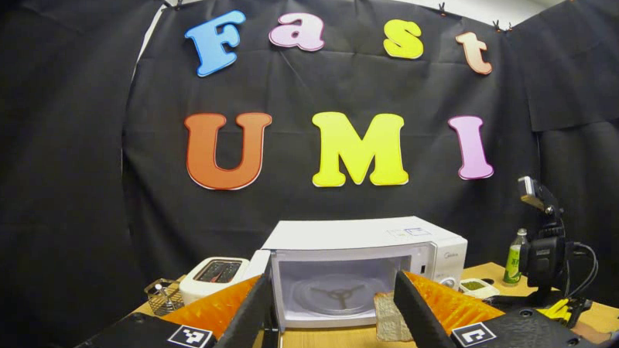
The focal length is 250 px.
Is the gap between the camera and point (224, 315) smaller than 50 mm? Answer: no
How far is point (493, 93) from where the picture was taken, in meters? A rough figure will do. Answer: It's about 0.83 m away.
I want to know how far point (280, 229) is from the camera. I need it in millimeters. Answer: The depth is 586 mm.
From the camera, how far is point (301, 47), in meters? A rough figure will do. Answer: I'd say 0.85 m.
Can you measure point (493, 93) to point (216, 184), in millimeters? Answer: About 1216 mm apart.
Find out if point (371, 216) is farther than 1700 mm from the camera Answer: no
